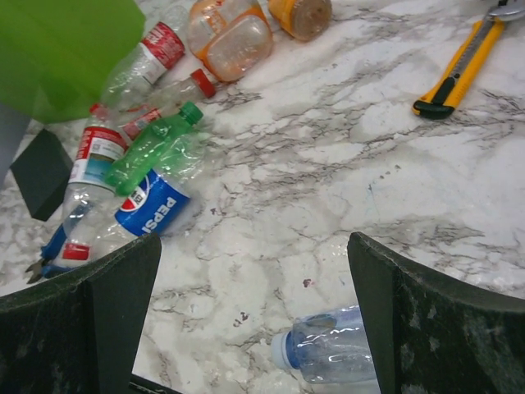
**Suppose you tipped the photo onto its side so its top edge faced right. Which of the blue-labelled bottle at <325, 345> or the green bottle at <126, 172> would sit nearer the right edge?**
the green bottle

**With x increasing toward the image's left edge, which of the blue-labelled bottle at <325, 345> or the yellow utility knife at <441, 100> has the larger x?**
the blue-labelled bottle

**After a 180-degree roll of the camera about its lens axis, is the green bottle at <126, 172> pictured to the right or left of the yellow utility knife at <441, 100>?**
right

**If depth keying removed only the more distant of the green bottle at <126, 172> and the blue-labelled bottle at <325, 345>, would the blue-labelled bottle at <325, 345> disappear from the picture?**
no

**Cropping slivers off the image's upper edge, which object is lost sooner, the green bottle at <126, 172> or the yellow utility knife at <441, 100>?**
the yellow utility knife

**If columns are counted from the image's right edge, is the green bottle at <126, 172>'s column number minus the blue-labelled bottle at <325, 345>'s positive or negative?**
positive

